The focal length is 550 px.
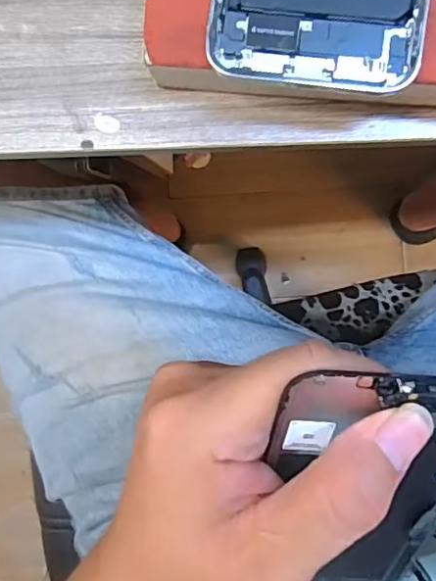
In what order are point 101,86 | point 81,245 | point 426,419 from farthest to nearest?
point 81,245 > point 101,86 > point 426,419

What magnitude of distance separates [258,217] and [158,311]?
22.52 inches

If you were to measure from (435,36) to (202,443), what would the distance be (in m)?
0.16

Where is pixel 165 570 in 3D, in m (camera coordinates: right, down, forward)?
(-0.017, 0.089, 0.188)

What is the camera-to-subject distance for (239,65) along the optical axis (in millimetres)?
199

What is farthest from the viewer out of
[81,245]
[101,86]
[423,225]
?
[423,225]

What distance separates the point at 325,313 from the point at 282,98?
32.7 cm

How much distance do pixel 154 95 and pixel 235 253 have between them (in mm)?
742

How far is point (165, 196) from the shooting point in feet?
3.23

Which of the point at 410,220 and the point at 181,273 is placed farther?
the point at 410,220

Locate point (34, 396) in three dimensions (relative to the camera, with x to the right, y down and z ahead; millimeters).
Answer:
(-142, 81, 438)

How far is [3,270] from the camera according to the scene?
0.44 m

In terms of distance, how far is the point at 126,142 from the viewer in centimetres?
24.9

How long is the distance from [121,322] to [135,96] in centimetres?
21.6

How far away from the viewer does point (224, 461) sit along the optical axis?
177 mm

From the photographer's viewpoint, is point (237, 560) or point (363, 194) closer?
point (237, 560)

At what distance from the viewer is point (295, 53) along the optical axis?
19.6cm

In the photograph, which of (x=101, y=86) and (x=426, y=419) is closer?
(x=426, y=419)

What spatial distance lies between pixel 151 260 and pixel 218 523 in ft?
0.99

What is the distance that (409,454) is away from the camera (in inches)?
6.73

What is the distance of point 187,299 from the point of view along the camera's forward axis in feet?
1.48

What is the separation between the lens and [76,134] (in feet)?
0.82

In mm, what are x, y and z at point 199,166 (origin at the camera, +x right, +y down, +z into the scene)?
(-33, -223, 968)
